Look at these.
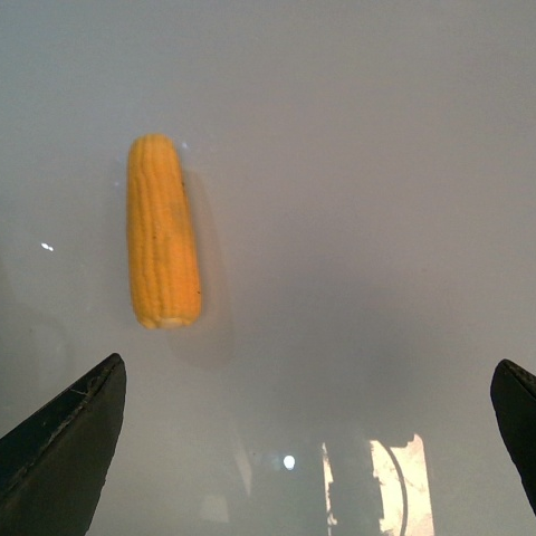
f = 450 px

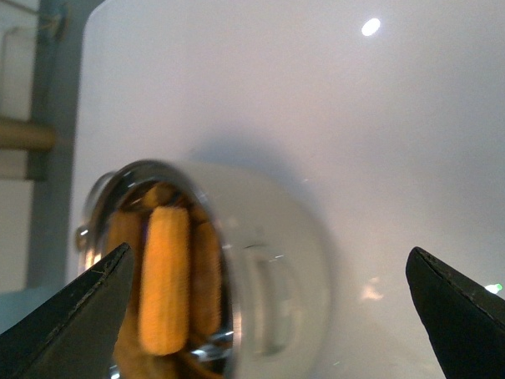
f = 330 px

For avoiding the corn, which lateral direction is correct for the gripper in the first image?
right
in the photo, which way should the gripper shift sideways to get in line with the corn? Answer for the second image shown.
left
